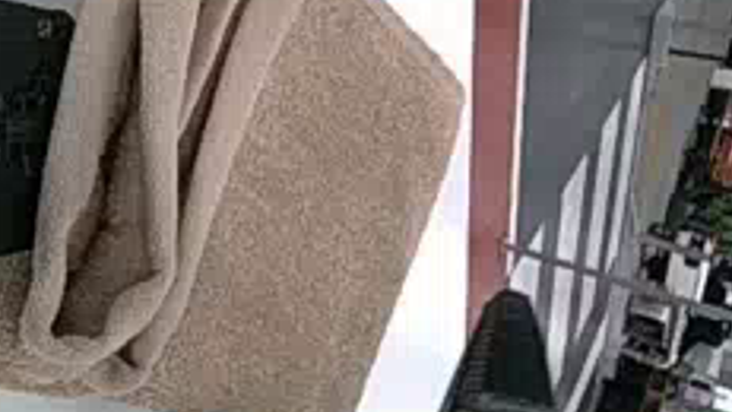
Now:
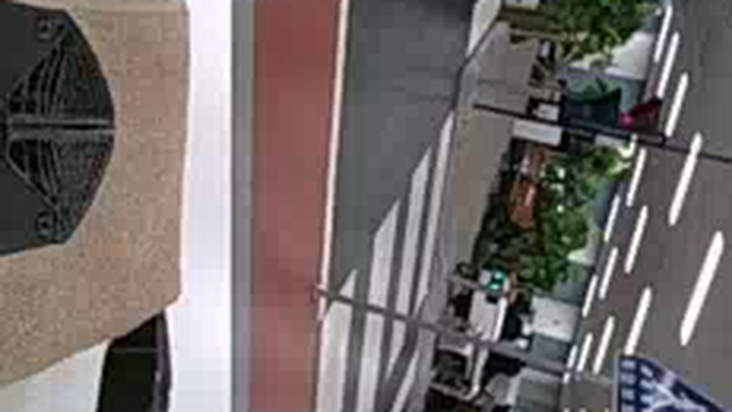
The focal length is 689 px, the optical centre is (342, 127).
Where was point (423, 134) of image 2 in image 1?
[613, 83]
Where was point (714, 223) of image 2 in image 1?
out of view
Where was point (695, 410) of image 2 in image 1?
out of view
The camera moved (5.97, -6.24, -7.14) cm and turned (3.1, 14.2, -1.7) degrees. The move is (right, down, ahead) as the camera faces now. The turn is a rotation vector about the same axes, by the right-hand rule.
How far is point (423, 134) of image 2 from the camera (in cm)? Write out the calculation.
Match in image 1: (613, 83)
Lens distortion: small
With the camera's turn undone = (613, 83) rotated by (-3.1, -14.2, 1.7) degrees = (430, 127)
Parallax in x = 430 - 423 = 7 px, too small to triangulate
Estimated depth ~ 575.0 cm
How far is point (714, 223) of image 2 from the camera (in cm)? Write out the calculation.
Match in image 1: out of view, so can't triangulate
Estimated depth ~ 695.7 cm
